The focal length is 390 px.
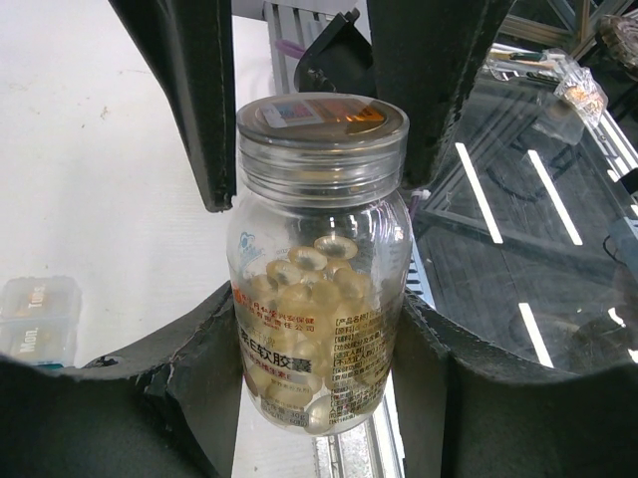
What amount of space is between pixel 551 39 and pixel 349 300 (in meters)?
2.623

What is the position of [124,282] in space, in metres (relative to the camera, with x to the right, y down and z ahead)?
(-0.145, 0.029, 0.289)

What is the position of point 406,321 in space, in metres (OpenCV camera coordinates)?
(0.025, 0.022, 0.111)

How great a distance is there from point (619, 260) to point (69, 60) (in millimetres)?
650

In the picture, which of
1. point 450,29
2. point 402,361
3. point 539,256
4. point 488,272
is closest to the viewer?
point 450,29

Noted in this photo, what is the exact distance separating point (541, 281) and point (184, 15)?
1.460ft

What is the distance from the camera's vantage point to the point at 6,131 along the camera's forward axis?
0.325 metres

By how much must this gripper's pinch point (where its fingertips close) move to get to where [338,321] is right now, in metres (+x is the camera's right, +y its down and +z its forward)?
(0.005, 0.002, -0.050)

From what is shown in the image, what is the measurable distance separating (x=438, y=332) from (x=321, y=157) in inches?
1.99

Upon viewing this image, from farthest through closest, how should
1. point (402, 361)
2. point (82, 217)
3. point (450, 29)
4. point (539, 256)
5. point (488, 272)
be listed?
point (539, 256), point (488, 272), point (82, 217), point (402, 361), point (450, 29)

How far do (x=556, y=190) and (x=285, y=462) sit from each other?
46.5 centimetres

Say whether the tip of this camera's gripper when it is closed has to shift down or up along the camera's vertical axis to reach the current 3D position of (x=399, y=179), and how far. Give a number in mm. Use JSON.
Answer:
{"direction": "up", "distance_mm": 34}

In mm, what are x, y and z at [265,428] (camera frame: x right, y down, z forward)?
(-37, 127, 266)

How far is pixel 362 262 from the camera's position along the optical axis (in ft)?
0.311

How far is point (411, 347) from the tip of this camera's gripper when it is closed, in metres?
0.051

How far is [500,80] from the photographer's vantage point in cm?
61.0

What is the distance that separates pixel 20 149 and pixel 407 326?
358 millimetres

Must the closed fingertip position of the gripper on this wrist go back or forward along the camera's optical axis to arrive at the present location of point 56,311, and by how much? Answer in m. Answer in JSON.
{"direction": "forward", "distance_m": 0.098}

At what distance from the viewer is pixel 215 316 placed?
105mm

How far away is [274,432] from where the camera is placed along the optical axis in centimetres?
26.6

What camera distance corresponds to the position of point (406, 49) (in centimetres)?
9.5

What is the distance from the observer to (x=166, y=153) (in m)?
0.359

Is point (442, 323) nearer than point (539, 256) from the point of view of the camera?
Yes

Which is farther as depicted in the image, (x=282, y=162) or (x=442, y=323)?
(x=442, y=323)

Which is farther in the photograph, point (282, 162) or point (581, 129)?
point (581, 129)

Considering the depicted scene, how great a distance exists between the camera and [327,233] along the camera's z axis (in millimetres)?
88

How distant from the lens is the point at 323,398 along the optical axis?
0.112m
